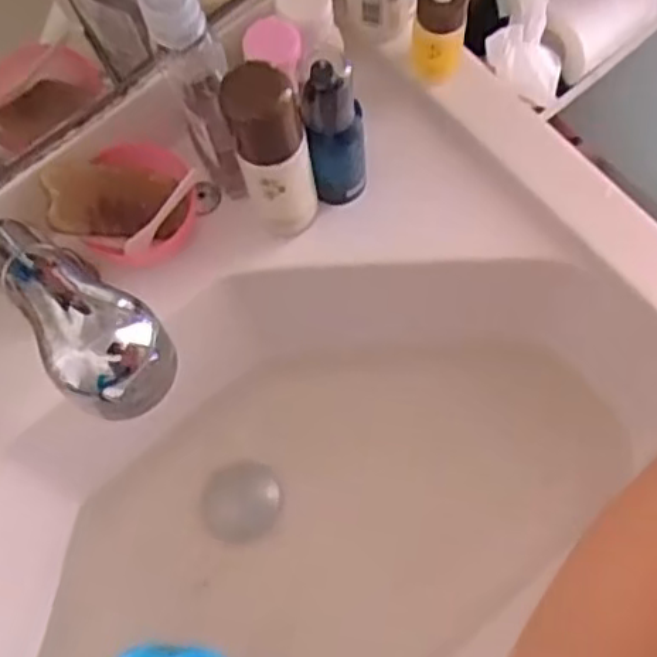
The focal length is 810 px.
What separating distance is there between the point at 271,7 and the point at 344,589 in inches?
17.15

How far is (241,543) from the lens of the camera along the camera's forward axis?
65.4 centimetres

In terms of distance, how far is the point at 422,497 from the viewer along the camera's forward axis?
25.47 inches

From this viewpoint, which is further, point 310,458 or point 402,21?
point 310,458

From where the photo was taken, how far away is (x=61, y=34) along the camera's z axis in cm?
59.0

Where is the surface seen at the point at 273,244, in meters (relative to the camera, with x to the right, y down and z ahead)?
(-0.037, -0.058, 0.571)

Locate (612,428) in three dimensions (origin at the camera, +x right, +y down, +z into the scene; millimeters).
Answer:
(219, 77, 611)

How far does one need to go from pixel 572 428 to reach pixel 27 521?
16.46 inches

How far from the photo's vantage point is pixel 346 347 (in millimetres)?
628

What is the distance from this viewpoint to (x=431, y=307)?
60.0cm

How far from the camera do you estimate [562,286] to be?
1.885ft

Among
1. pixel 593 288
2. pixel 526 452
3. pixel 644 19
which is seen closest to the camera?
pixel 593 288

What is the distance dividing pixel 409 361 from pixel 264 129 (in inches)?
9.64

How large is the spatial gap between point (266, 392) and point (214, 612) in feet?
0.583

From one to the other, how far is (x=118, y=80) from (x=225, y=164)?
0.089 m

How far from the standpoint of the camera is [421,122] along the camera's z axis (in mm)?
592

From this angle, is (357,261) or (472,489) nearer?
(357,261)

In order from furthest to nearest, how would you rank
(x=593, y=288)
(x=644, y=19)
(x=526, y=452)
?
(x=644, y=19), (x=526, y=452), (x=593, y=288)

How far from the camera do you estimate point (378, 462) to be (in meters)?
0.650

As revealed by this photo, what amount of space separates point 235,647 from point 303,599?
0.063m

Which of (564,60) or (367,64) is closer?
(367,64)

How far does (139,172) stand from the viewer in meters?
0.572

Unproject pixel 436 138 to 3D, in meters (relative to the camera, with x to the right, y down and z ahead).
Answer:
(0.079, -0.138, 0.590)
